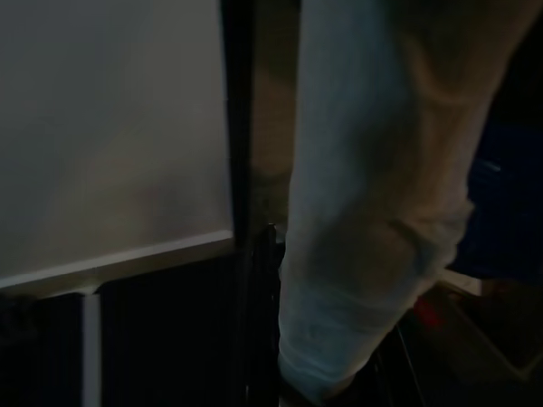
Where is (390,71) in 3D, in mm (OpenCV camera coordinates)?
(18, -20, 56)

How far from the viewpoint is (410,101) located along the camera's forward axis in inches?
2.23

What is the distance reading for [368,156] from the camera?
0.204ft

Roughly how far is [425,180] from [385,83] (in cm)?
1.8

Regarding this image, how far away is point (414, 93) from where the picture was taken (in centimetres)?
5.6

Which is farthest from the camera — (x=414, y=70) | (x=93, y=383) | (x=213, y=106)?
(x=93, y=383)

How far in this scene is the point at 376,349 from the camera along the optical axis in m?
0.068

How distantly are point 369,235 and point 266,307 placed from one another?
24 mm

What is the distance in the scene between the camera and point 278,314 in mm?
70

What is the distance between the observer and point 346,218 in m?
0.066

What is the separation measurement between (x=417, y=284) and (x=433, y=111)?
0.031 meters

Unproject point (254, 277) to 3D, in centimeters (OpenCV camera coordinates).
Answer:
(-0.3, 1.5, 7.5)

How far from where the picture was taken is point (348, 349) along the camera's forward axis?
0.065 m

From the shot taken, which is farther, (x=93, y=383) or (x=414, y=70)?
(x=93, y=383)

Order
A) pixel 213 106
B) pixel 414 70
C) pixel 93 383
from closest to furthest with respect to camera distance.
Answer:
pixel 414 70
pixel 213 106
pixel 93 383

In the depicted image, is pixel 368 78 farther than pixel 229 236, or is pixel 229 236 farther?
pixel 229 236

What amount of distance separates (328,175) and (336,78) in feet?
0.054

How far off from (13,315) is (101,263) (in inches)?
7.39

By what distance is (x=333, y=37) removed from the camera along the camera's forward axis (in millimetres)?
58

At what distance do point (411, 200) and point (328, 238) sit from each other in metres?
0.016

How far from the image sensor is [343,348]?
0.065m

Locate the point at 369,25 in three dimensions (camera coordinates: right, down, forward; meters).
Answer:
(0.015, -0.026, 0.054)
